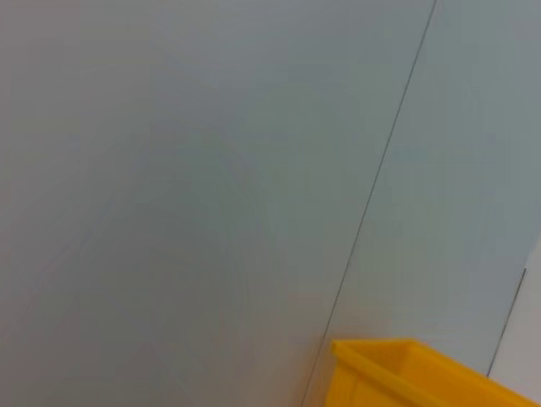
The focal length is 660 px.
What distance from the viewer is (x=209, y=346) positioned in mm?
527

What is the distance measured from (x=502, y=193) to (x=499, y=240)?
6.7cm

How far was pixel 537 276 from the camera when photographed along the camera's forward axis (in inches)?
35.83

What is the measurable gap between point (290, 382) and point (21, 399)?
0.26 metres

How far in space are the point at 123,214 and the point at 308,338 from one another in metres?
0.25

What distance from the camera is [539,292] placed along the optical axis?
0.91m

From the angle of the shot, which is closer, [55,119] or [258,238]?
[55,119]

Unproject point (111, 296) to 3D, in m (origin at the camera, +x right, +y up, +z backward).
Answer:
(-0.106, -0.062, -0.445)

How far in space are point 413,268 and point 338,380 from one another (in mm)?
175

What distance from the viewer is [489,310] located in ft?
2.89

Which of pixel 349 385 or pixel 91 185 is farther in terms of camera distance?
pixel 349 385

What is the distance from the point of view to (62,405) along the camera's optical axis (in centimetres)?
44.4

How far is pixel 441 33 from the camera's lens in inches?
24.50

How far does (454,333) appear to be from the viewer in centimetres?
82.9

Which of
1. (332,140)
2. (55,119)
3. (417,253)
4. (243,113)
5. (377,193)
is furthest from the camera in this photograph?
(417,253)

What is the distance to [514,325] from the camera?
0.92 metres

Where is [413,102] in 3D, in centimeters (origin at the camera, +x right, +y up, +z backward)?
(13.6, 9.6, -62.3)

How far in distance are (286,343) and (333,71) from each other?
24.4 centimetres

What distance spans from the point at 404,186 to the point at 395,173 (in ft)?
0.09

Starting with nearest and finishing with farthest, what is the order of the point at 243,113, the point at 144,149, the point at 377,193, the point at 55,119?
the point at 55,119, the point at 144,149, the point at 243,113, the point at 377,193

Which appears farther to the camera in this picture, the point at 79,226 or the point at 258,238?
the point at 258,238

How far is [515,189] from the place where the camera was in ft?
2.72

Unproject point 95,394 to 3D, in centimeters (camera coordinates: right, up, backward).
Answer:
(-12.0, -13.1, -46.2)
